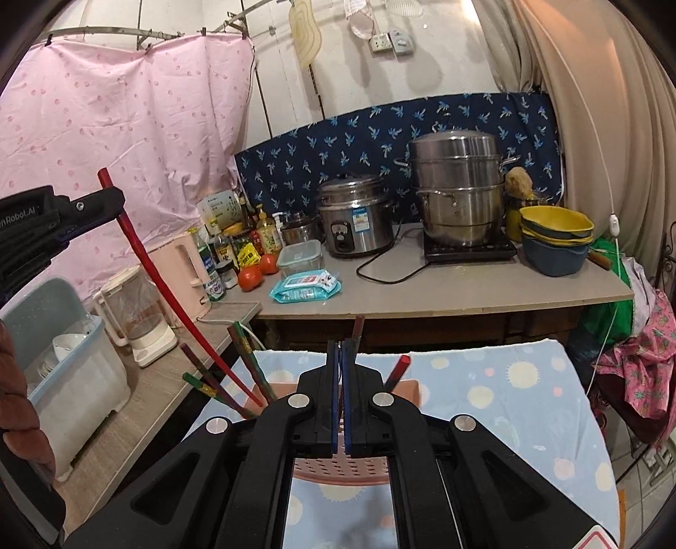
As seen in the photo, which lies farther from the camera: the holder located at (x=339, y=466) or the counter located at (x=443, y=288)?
the counter
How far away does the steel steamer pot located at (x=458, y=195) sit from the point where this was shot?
60.7 centimetres
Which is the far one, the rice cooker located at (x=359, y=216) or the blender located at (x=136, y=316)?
the rice cooker
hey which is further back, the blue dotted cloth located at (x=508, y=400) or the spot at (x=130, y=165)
the spot at (x=130, y=165)
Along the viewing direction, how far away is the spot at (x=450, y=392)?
36.7 centimetres
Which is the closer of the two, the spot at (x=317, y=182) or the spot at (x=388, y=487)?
the spot at (x=388, y=487)
